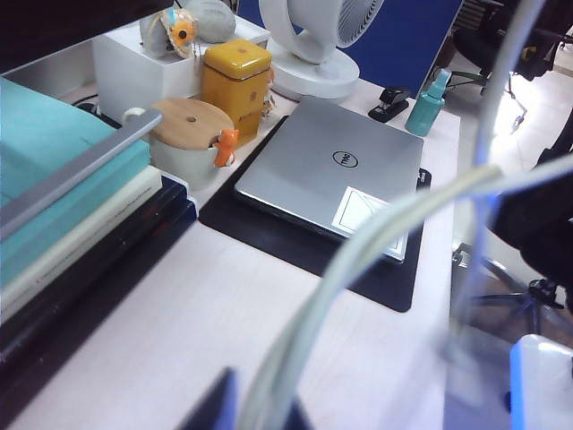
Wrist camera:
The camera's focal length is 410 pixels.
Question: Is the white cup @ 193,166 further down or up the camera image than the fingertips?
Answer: Up

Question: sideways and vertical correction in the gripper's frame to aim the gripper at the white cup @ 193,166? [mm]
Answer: Left: 112 millimetres and down: 101 millimetres

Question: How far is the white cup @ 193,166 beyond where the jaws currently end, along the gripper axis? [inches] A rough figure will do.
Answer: About 15 inches

